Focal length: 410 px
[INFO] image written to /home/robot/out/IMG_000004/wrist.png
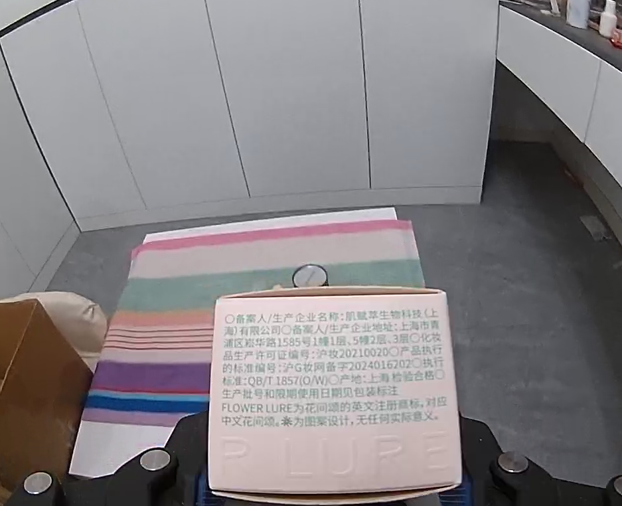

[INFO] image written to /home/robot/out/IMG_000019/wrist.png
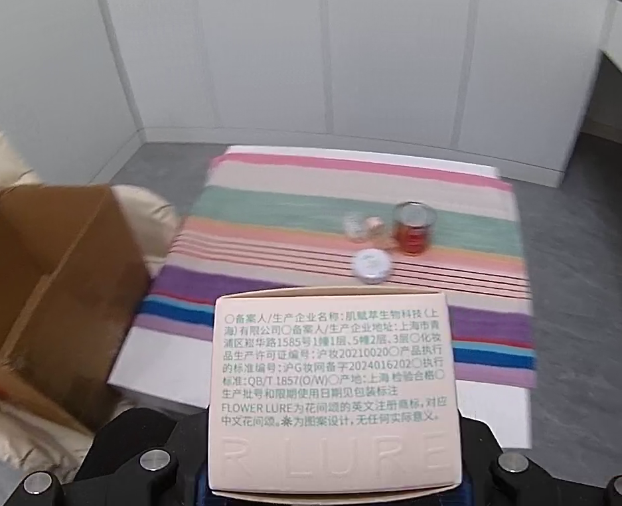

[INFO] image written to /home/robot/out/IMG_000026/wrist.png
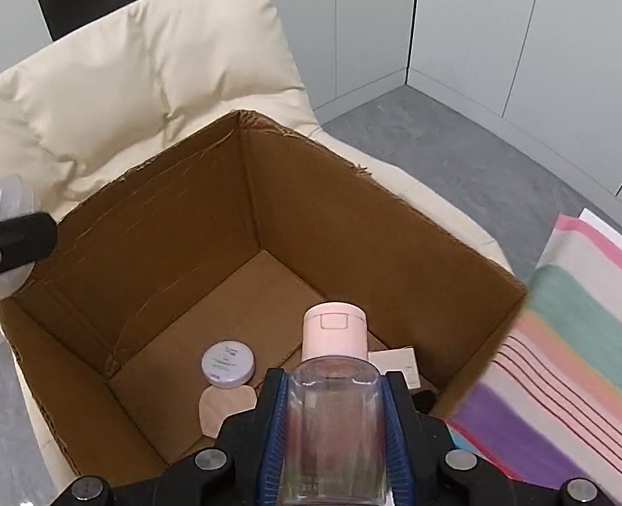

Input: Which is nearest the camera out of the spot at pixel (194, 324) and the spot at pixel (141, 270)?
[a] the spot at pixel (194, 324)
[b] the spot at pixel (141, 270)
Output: b
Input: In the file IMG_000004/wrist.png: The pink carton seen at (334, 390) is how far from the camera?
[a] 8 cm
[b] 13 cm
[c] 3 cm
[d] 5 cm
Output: a
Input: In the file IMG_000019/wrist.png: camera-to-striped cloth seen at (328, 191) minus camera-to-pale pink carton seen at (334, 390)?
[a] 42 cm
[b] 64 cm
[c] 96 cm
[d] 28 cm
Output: b
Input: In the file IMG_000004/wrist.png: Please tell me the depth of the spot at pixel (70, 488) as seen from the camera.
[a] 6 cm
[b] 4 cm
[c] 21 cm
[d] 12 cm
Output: a
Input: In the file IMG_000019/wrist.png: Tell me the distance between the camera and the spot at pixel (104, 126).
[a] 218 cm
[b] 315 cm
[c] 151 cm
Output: c
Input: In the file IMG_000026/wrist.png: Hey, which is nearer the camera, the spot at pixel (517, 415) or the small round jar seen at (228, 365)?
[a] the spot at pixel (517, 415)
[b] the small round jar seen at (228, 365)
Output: a
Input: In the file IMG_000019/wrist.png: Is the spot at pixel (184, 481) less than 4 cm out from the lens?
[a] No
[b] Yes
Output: a
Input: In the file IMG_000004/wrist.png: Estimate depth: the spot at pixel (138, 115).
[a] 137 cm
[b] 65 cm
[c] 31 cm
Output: a
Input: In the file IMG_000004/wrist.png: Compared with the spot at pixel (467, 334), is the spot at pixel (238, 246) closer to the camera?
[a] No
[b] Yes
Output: b
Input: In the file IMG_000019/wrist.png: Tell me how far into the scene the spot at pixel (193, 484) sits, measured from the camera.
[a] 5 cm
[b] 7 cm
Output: b
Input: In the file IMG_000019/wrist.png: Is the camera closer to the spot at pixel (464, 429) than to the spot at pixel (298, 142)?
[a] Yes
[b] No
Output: a
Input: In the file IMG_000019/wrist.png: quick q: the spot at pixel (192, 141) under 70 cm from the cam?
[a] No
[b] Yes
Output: a
